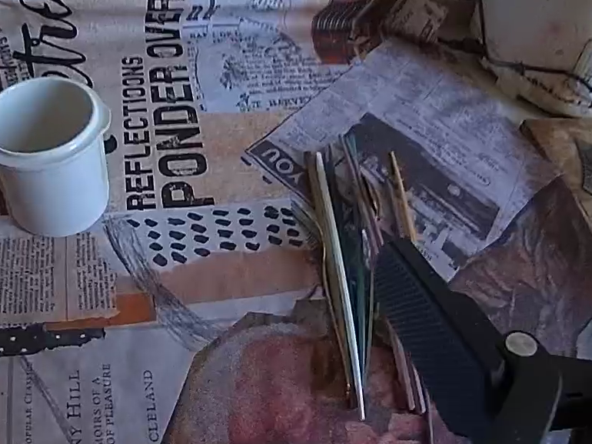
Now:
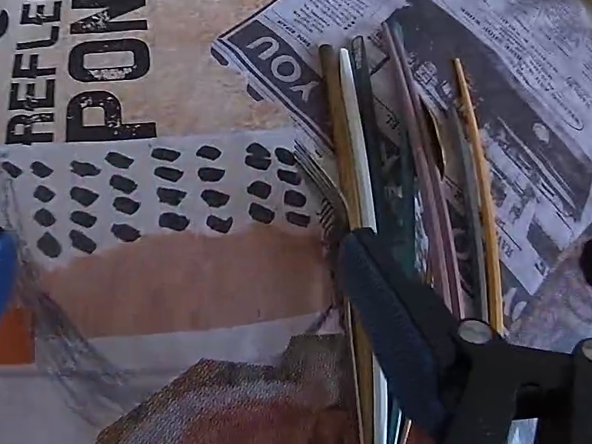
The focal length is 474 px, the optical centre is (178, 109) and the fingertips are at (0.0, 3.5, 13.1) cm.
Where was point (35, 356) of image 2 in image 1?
[156, 317]
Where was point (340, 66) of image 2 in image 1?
[316, 162]
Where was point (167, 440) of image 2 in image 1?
[233, 356]
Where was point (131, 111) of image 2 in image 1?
[198, 192]
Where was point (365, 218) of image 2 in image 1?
[333, 241]
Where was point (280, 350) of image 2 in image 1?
[290, 307]
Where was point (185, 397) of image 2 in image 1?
[241, 332]
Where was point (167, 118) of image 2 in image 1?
[218, 194]
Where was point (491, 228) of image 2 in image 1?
[414, 245]
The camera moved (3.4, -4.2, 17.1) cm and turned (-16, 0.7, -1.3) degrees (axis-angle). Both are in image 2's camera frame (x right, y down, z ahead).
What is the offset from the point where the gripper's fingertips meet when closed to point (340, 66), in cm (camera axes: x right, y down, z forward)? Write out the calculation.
In image 1: (316, 162)
Lens distortion: too large to triangulate
Depth by eye ~ 23.3 cm
Right of the camera ~ 8.3 cm
Down from the camera ~ -2.2 cm
Offset = (right, down, depth) - fingertips = (8.3, -2.2, 23.3) - (0.0, 3.5, 13.1) = (8.3, -5.7, 10.2) cm
Would closing now pinch that exact spot? no
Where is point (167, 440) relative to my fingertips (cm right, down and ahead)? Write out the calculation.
In image 1: (233, 356)
Lens distortion: too large to triangulate
Depth by eye ~ 14.2 cm
Right of the camera ~ -0.4 cm
Down from the camera ~ 12.1 cm
Offset = (right, down, depth) - fingertips = (-0.4, 12.1, 14.2) - (0.0, 3.5, 13.1) = (-0.4, 8.6, 1.1) cm
Would closing now pinch that exact spot? no
